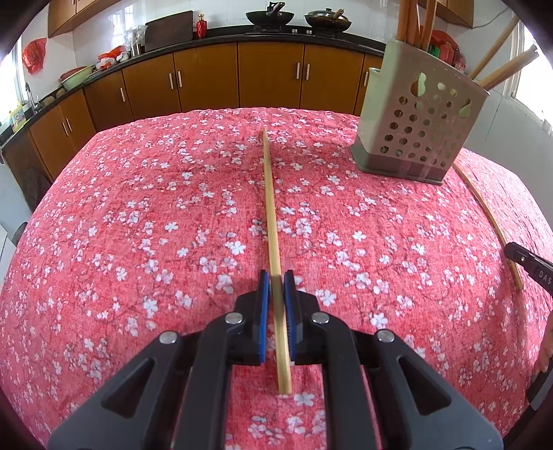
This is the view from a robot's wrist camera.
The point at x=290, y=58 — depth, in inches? ~36.4in.
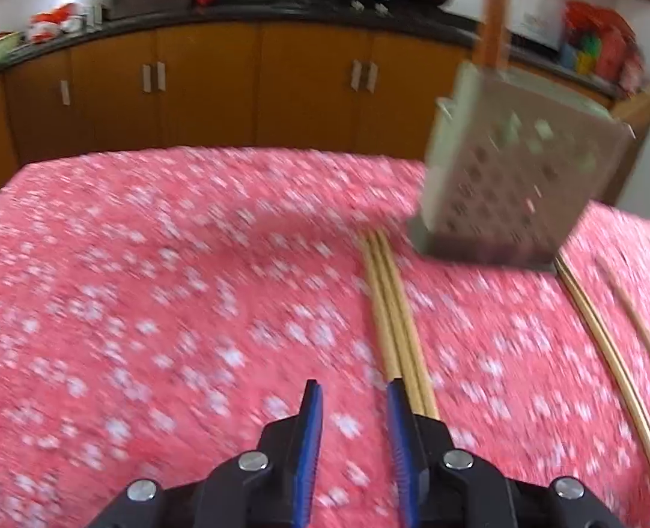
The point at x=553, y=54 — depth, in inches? ~60.7in.
